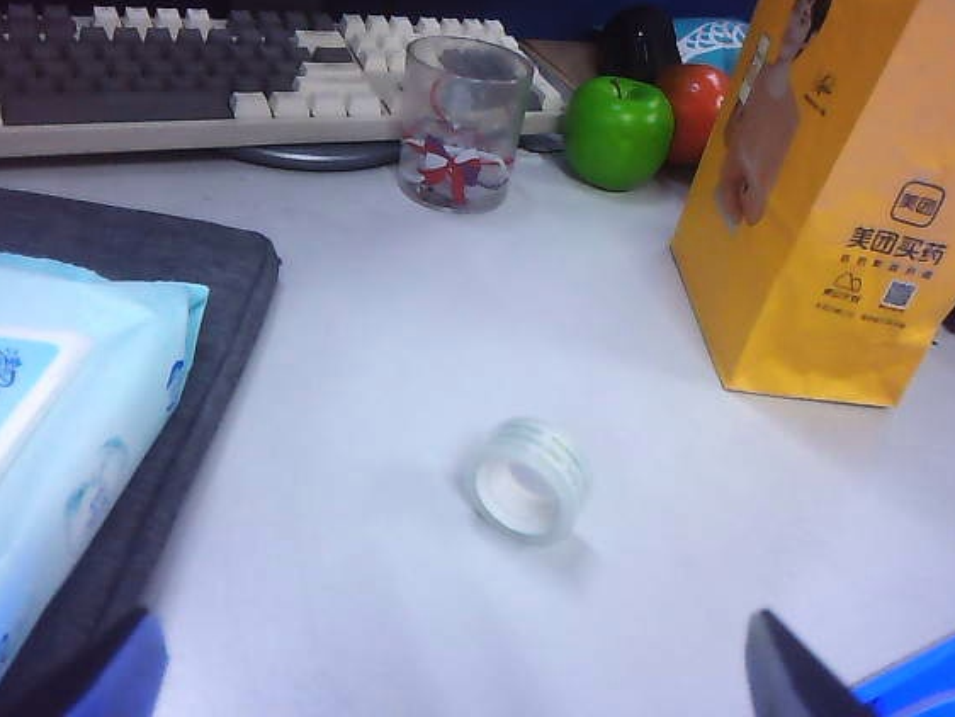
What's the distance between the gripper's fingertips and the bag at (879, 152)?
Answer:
30cm
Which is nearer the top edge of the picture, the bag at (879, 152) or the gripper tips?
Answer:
the bag at (879, 152)
